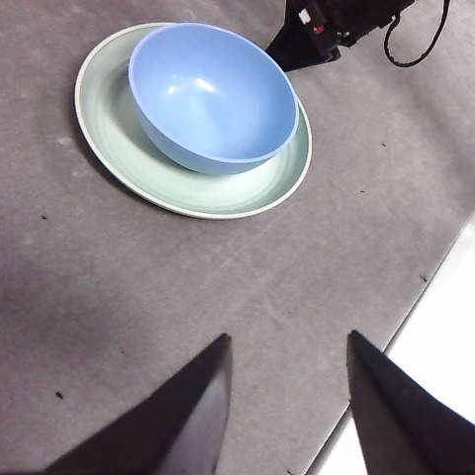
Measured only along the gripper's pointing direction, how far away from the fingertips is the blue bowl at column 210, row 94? Looks like 33.8 cm.
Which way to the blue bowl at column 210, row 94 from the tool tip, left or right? left
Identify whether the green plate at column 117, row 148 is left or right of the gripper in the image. Easy: left.
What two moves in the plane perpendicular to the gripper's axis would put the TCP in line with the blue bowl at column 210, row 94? Move 7.7 cm to the left and 4.9 cm up.
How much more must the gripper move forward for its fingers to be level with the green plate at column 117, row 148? Around 25.1 cm to go.
